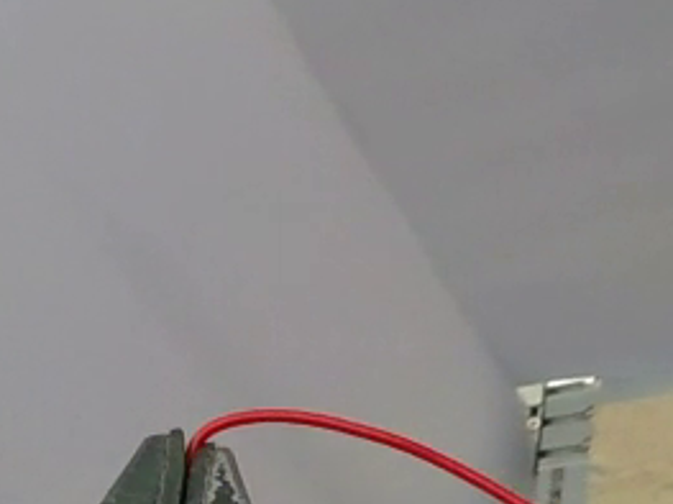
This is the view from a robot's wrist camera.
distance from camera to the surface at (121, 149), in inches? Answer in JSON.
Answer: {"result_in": 18.2}
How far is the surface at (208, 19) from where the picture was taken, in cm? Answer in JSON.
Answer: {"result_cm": 55.2}
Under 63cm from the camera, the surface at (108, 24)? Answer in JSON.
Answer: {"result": true}
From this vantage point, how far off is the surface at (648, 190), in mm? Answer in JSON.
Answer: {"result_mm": 638}
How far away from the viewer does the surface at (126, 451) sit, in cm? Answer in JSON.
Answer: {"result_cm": 41.3}
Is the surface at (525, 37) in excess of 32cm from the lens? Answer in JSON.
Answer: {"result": true}
